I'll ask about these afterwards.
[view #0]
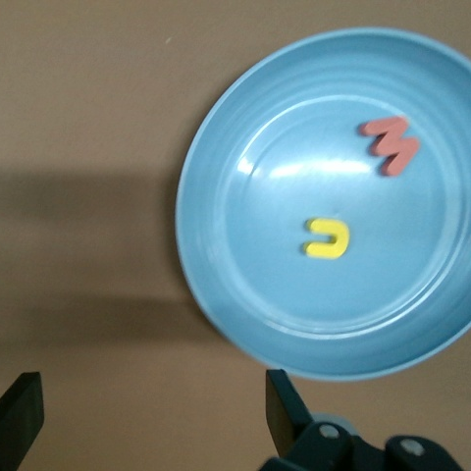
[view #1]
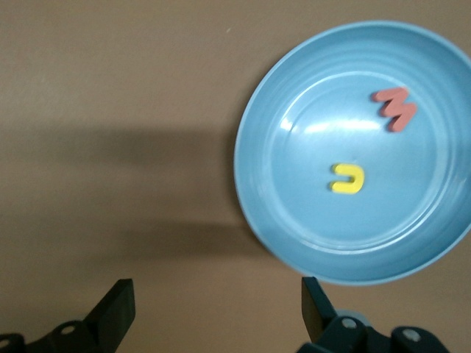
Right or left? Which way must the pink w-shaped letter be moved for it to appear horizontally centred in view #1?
Left
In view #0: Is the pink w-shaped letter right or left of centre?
Right
